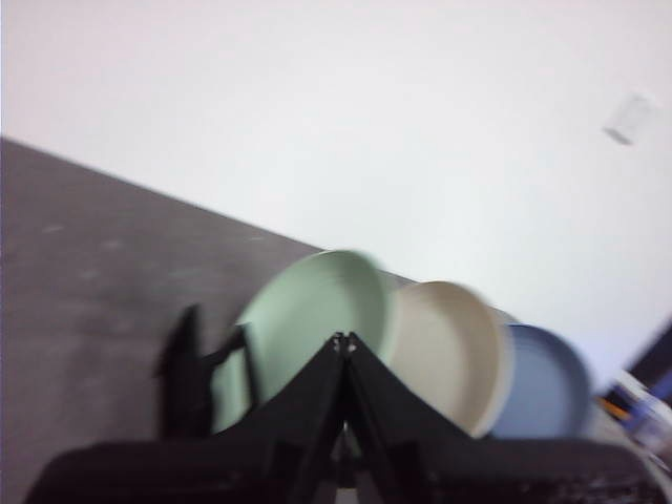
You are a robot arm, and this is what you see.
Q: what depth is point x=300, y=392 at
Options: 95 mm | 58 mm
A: 95 mm
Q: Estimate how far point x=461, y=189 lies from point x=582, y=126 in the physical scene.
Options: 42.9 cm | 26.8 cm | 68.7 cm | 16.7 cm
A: 26.8 cm
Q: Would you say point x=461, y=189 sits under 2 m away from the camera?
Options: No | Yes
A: Yes
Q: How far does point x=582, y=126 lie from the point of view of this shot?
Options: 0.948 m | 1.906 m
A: 0.948 m
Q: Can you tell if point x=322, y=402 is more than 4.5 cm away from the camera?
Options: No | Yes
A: Yes
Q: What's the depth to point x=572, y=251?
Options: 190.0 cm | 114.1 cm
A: 114.1 cm
